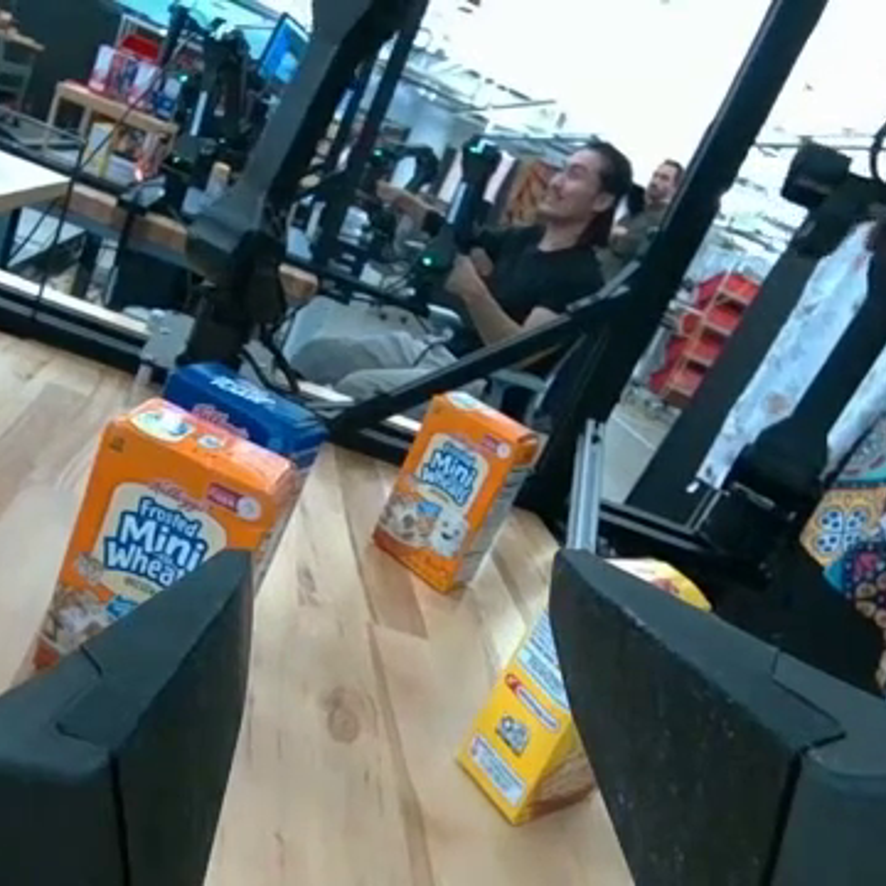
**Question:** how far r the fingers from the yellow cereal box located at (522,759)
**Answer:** It measures 0.300 meters.

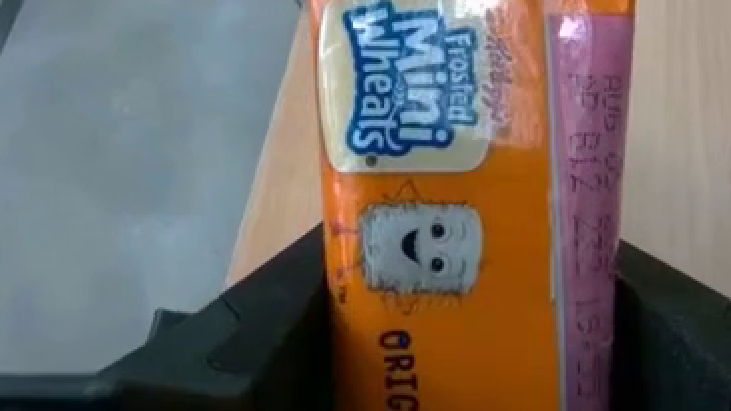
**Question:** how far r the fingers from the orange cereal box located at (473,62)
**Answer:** It measures 0.045 meters.

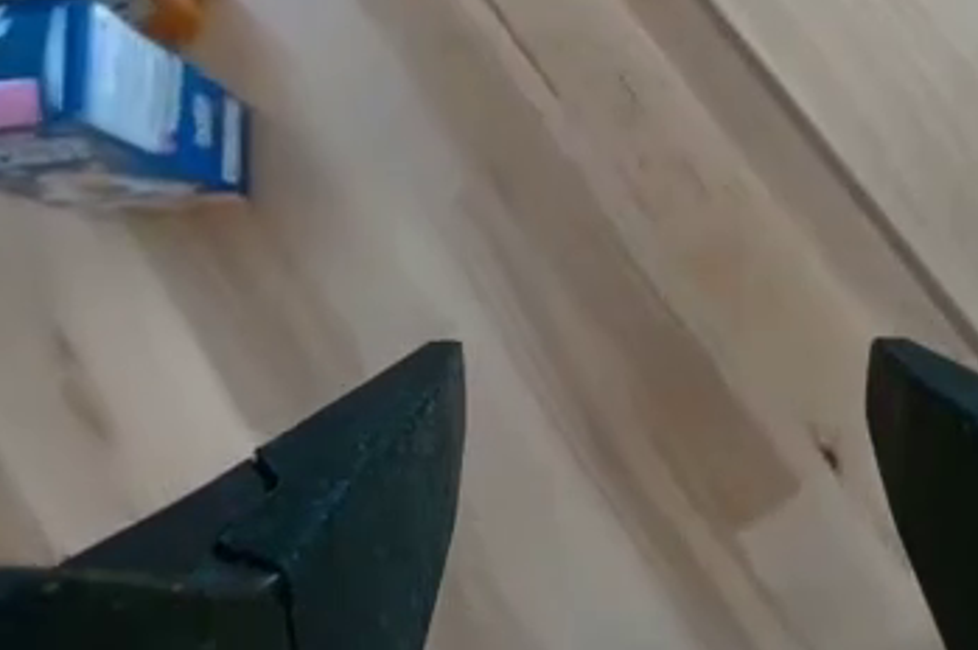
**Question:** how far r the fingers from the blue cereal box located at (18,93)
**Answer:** It measures 0.232 meters.

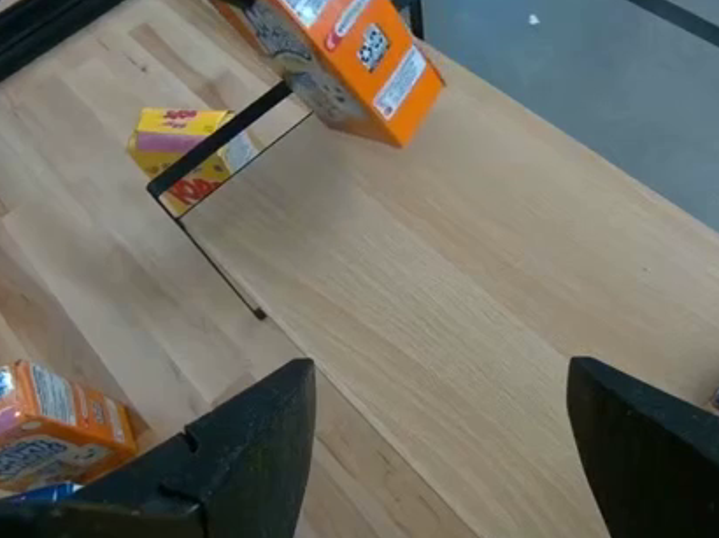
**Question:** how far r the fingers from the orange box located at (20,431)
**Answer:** It measures 0.324 meters.

